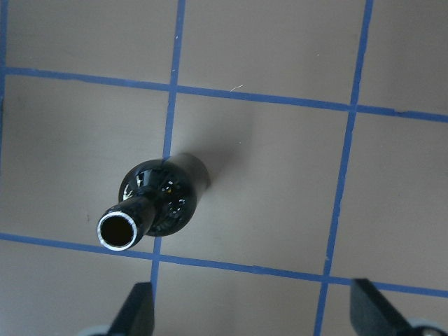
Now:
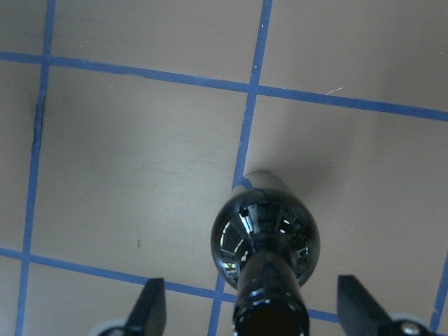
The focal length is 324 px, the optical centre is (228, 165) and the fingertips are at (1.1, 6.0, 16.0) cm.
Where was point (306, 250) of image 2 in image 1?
[182, 202]
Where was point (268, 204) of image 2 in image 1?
[160, 170]
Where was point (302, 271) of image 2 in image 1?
[179, 214]
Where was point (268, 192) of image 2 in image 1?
[165, 163]
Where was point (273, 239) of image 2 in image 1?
[155, 191]
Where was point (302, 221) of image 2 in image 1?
[182, 184]
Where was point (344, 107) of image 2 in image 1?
[245, 100]
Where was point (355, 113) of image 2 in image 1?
[254, 105]
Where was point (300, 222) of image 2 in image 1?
[181, 184]
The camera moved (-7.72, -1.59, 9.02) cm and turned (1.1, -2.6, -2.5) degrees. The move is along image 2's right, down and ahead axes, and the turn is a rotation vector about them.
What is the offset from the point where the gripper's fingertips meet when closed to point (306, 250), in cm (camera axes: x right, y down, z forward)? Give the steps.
Match in image 1: (182, 202)
Lens distortion: small
Corrected for the turn = (182, 202) rotated by (-1.1, 2.6, 2.5) degrees = (195, 206)
Disparity in x = 195 - 306 = -111 px
Pixels from centre = 195 - 228 = -33 px
Depth = (focal length * move right - pixels from centre * move ahead) / disparity = (324 * (-7.72) - (-33) * 9.02) / (-111) = (-2501.28 - (-297.66)) / (-111) = -2203.62 / (-111) = 19.9 cm
Right of the camera = (x - centre x) * depth / focal length = (306 - 228) * 19.9 / 324 = 4.8 cm
Down from the camera = (y - centre y) * depth / focal length = (250 - 165) * 19.9 / 324 = 5.2 cm
From the fingertips = (right, down, depth) - fingertips = (4.8, 5.2, 19.9) - (1.1, 6.0, 16.0) = (3.7, -0.8, 3.9) cm
Between the fingers? no
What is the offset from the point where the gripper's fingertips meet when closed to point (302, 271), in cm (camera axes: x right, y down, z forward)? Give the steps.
Match in image 1: (179, 214)
Lens distortion: small
Corrected for the turn = (179, 214) rotated by (-1.1, 2.6, 2.5) degrees = (192, 218)
Disparity in x = 192 - 302 = -110 px
Pixels from centre = 192 - 228 = -36 px
Depth = (focal length * move right - pixels from centre * move ahead) / disparity = (324 * (-7.72) - (-36) * 9.02) / (-110) = (-2501.28 - (-324.72)) / (-110) = -2176.56 / (-110) = 19.8 cm
Right of the camera = (x - centre x) * depth / focal length = (302 - 228) * 19.8 / 324 = 4.5 cm
Down from the camera = (y - centre y) * depth / focal length = (271 - 165) * 19.8 / 324 = 6.5 cm
From the fingertips = (right, down, depth) - fingertips = (4.5, 6.5, 19.8) - (1.1, 6.0, 16.0) = (3.4, 0.5, 3.8) cm
Between the fingers? no
